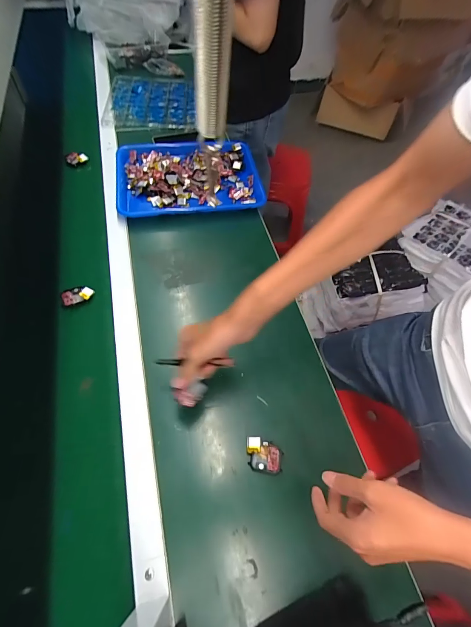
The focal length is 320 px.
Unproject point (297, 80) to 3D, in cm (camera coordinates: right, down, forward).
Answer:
(42.1, -158.4, 216.9)

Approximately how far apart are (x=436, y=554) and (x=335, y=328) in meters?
0.828

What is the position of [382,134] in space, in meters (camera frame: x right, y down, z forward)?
(1.016, -1.235, 2.205)

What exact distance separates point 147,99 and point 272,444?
3.310 ft

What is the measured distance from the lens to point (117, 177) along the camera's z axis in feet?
2.495

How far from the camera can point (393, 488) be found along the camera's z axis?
0.334 meters

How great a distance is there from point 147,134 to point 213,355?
72.8cm

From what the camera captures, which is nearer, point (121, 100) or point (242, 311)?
point (242, 311)

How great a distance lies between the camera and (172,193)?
72.5 cm

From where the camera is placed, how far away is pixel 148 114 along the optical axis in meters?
0.921

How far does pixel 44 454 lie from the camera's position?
710 mm

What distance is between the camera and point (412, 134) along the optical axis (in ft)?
7.002

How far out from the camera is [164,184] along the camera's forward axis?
2.381ft

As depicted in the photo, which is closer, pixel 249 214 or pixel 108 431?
pixel 108 431

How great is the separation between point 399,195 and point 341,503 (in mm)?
360

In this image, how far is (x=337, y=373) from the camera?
2.254 feet

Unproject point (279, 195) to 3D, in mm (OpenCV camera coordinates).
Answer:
(173, -465, 1262)

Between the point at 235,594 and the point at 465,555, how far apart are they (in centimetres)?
26.4

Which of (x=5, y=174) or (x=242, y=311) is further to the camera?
(x=5, y=174)

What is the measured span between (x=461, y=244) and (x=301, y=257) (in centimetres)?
100.6

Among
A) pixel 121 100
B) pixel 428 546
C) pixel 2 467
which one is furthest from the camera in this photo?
pixel 121 100

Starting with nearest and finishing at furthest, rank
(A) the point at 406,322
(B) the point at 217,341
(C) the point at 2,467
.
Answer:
(B) the point at 217,341
(A) the point at 406,322
(C) the point at 2,467

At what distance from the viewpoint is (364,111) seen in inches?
79.55
